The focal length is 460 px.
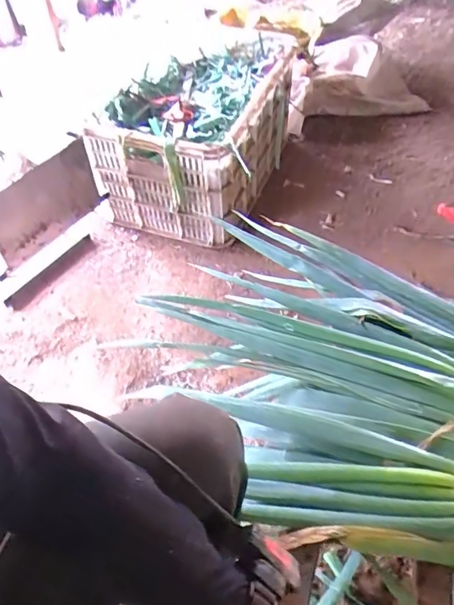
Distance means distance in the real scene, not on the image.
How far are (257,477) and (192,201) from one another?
0.77m

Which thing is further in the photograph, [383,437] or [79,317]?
[79,317]

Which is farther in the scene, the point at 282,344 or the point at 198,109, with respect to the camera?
the point at 198,109

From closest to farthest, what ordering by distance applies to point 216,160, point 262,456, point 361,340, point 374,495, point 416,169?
point 374,495
point 262,456
point 361,340
point 216,160
point 416,169

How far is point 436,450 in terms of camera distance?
56.9 centimetres

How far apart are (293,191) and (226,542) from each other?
1.23 metres

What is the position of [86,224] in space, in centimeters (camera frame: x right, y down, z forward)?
(-40.7, -22.5, 134.0)

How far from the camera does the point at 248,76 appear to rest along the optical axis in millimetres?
1330

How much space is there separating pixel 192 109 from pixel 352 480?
1025 millimetres

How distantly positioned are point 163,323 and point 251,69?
79.7cm

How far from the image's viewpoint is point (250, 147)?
1261mm

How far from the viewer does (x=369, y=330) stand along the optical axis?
0.72 metres

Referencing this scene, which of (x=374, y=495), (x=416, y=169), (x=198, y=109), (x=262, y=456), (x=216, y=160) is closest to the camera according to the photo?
(x=374, y=495)

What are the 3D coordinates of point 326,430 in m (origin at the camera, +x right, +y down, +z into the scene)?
(0.126, 0.161, 0.583)

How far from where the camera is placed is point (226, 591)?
35.7 centimetres

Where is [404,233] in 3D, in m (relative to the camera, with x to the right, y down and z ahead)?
(0.516, -0.199, 1.340)

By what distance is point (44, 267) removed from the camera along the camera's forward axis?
1312mm

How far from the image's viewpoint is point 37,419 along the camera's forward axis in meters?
0.32

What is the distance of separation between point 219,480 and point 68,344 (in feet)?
2.61

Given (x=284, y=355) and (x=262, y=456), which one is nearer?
(x=262, y=456)

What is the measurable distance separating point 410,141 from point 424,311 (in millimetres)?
1202

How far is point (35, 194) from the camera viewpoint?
98.7 cm

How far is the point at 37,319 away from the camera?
3.778 feet
